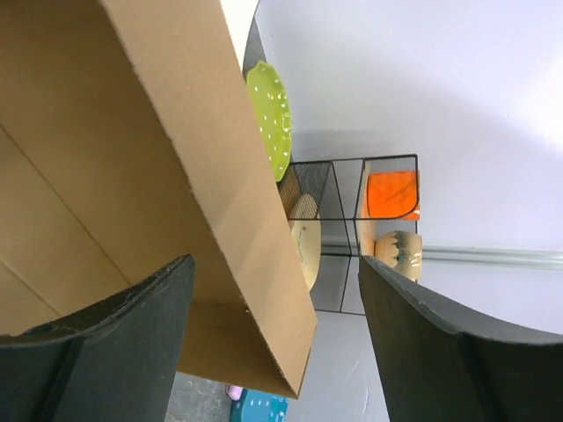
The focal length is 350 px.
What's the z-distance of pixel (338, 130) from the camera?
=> ~69.2 centimeters
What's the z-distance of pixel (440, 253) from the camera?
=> ~82.2 centimeters
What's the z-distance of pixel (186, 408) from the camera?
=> ~40.4 centimeters
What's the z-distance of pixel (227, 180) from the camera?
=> ~14.1 centimeters
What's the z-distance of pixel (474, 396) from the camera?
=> ~6.2 centimeters
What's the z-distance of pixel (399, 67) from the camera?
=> ~57.3 centimeters
